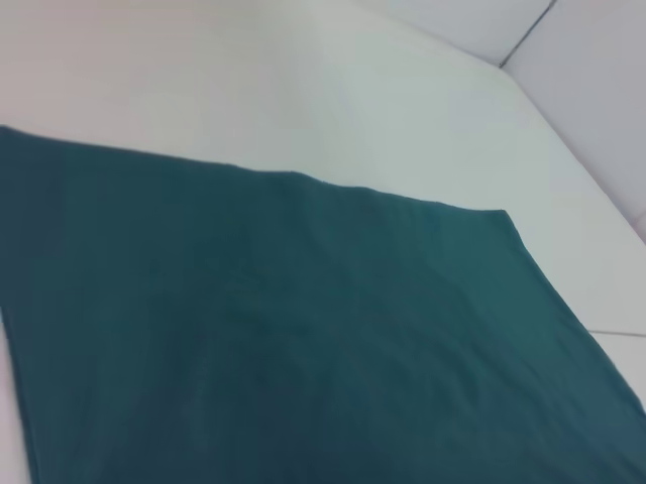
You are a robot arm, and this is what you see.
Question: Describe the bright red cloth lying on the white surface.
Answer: The cloth is dark teal, not bright red.

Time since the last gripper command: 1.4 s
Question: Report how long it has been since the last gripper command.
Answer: It has been 1.4 s since the last gripper command.

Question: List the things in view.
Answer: A dark teal cloth, a white surface

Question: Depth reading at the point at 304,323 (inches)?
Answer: 15.9 inches

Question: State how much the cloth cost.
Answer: Can't tell from the photo

